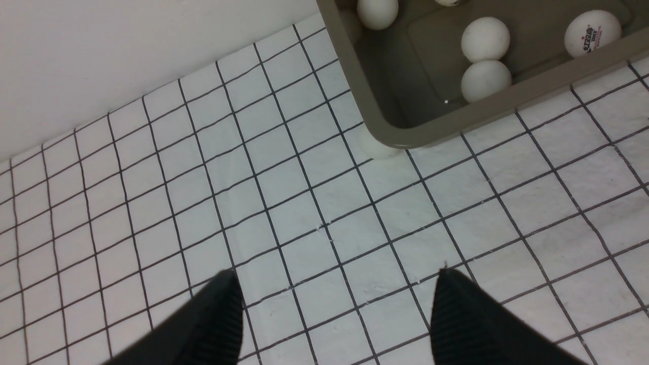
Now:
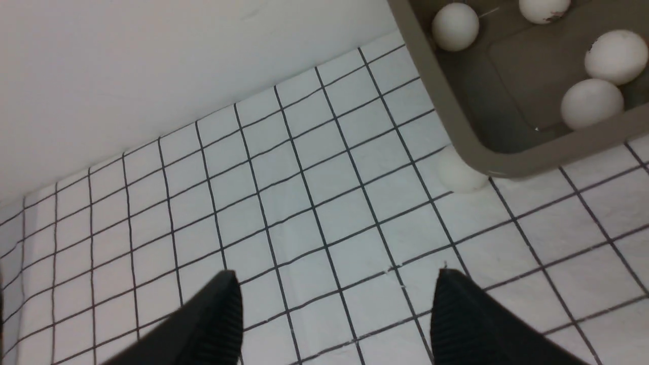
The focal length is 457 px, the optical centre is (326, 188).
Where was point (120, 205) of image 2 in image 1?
[76, 179]
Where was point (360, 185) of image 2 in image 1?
[295, 155]
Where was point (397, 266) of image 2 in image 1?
[327, 224]
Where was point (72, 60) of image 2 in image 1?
[18, 44]
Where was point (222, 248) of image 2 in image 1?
[173, 215]
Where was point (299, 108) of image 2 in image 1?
[240, 83]
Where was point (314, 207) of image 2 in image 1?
[256, 175]
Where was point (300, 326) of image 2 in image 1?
[245, 279]
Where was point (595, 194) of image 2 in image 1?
[488, 156]
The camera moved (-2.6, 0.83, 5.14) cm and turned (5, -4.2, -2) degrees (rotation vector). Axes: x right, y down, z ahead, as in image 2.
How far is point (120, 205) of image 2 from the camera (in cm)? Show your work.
Match in image 1: (76, 179)
Lens distortion: small
Without the rotation = (76, 179) rotated by (-5, 4.2, 2) degrees = (117, 211)
Shift in y = 211 - 205 = 6 px, too small to triangulate
Depth ≈ 48.6 cm
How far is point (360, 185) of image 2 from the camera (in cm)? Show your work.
Match in image 1: (295, 155)
Lens distortion: small
Without the rotation = (295, 155) rotated by (-5, 4.2, 2) degrees = (329, 195)
Shift in x = 329 - 360 = -31 px
Pixels from centre = 329 - 326 = 3 px
Depth = (focal length × move right - pixels from centre × move ahead) / shift = (457 × (-2.6) - 3 × 5.14) / (-31) = (-1188.2 - 15.42) / (-31) = -1203.62 / (-31) = 38.8 cm
